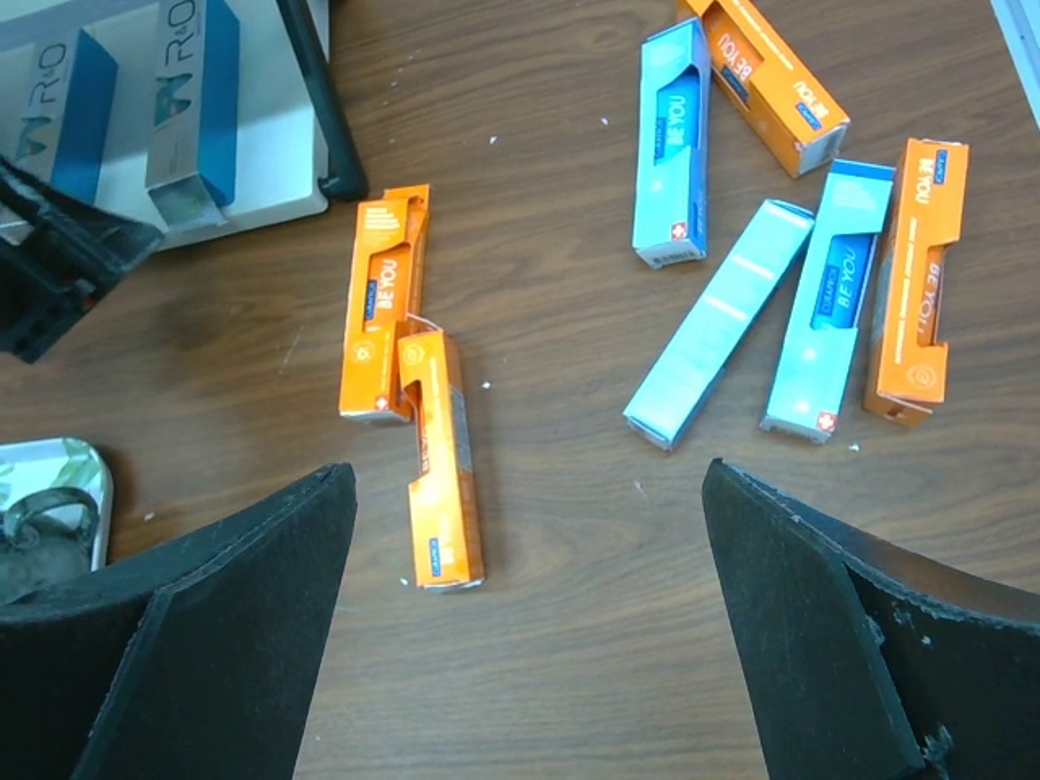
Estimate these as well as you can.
(1) To push the orange toothpaste box located at x=907, y=353 off the nearer of the photo's left and right edges, which side of it do I poke, right or left?
Solution: Left.
(2) Which side edge of the image is the orange toothpaste box located at x=907, y=353 not close to, right or left?
Solution: Left.
(3) Sweeping your eyes across from the left edge, would the light blue box located at x=684, y=374 be seen after or before the midpoint?
Solution: After.
